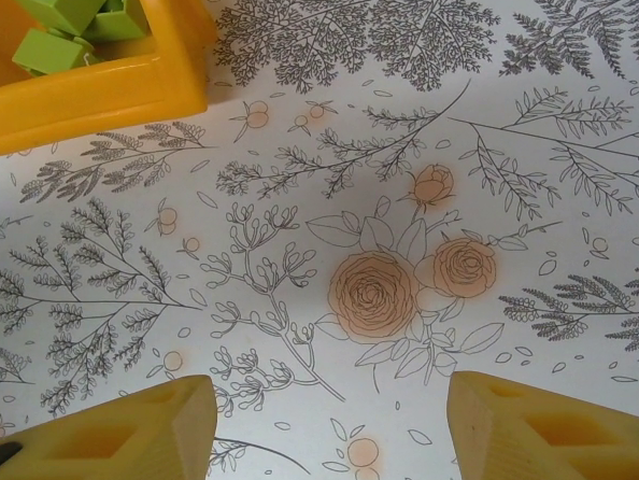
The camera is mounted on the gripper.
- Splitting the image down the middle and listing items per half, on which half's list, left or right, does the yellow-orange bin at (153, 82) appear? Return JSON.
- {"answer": "left"}
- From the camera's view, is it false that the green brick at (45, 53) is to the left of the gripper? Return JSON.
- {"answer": "no"}
